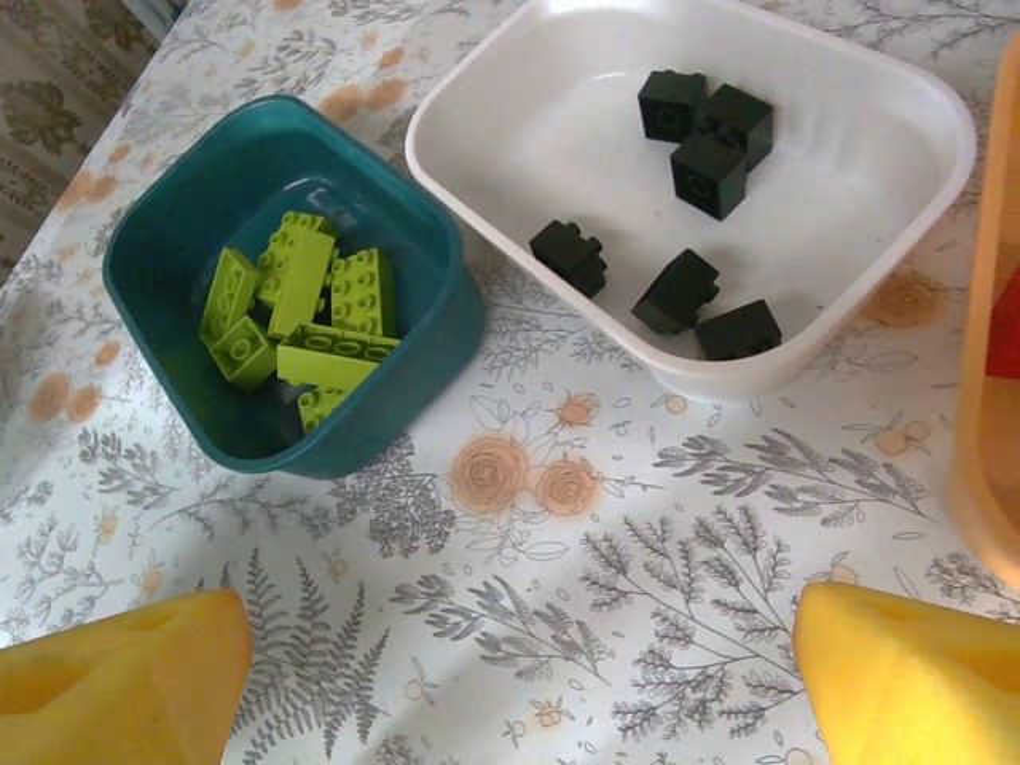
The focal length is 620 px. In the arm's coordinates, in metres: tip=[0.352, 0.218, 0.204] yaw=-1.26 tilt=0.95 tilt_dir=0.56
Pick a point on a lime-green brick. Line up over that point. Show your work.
Lime-green brick: at (243, 354)
Going straight down, the gripper lands at: (674, 665)
Error right in the image: about -0.224 m
Error up in the image: about 0.173 m
Image right, in the arm's axes = (cos(yaw), sin(yaw)) = (cos(-1.26), sin(-1.26)) = (0.306, -0.952)
Image up, in the arm's axes = (-sin(yaw), cos(yaw)) = (0.952, 0.306)
Move = error right * image right + error up * image up = -0.224 * (0.306, -0.952) + 0.173 * (0.952, 0.306) = (0.096, 0.266) m
Goal = tip + move = (0.352, 0.218) + (0.096, 0.266) = (0.448, 0.484) m
Length of the move = sqrt(0.096^2 + 0.266^2) = 0.283 m
Already lined up (within 0.02 m)? 0.283 >= 0.02, so no
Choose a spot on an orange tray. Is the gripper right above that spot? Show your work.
Orange tray: at (982, 506)
Going straight down, the gripper lands at: (674, 665)
Error right in the image: about 0.103 m
Error up in the image: about 0.037 m
Image right, in the arm's axes = (cos(yaw), sin(yaw)) = (cos(-1.26), sin(-1.26)) = (0.306, -0.952)
Image up, in the arm's axes = (-sin(yaw), cos(yaw)) = (0.952, 0.306)
Move = error right * image right + error up * image up = 0.103 * (0.306, -0.952) + 0.037 * (0.952, 0.306) = (0.067, -0.087) m
Goal = tip + move = (0.352, 0.218) + (0.067, -0.087) = (0.419, 0.131) m
Length of the move = sqrt(0.067^2 + (-0.087)^2) = 0.110 m
Lined up (within 0.02 m)? 0.110 >= 0.02, so no
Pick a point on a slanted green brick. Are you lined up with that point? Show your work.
Slanted green brick: at (362, 298)
Going straight down, the gripper lands at: (674, 665)
Error right in the image: about -0.145 m
Error up in the image: about 0.194 m
Image right, in the arm's axes = (cos(yaw), sin(yaw)) = (cos(-1.26), sin(-1.26)) = (0.306, -0.952)
Image up, in the arm's axes = (-sin(yaw), cos(yaw)) = (0.952, 0.306)
Move = error right * image right + error up * image up = -0.145 * (0.306, -0.952) + 0.194 * (0.952, 0.306) = (0.140, 0.197) m
Goal = tip + move = (0.352, 0.218) + (0.140, 0.197) = (0.492, 0.415) m
Length of the move = sqrt(0.140^2 + 0.197^2) = 0.242 m
Lined up (within 0.02 m)? 0.242 >= 0.02, so no
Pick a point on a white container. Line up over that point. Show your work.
White container: at (526, 139)
Going straight down, the gripper lands at: (674, 665)
Error right in the image: about -0.049 m
Error up in the image: about 0.297 m
Image right, in the arm's axes = (cos(yaw), sin(yaw)) = (cos(-1.26), sin(-1.26)) = (0.306, -0.952)
Image up, in the arm's axes = (-sin(yaw), cos(yaw)) = (0.952, 0.306)
Move = error right * image right + error up * image up = -0.049 * (0.306, -0.952) + 0.297 * (0.952, 0.306) = (0.268, 0.138) m
Goal = tip + move = (0.352, 0.218) + (0.268, 0.138) = (0.620, 0.356) m
Length of the move = sqrt(0.268^2 + 0.138^2) = 0.301 m
Already lined up (within 0.02 m)? 0.301 >= 0.02, so no
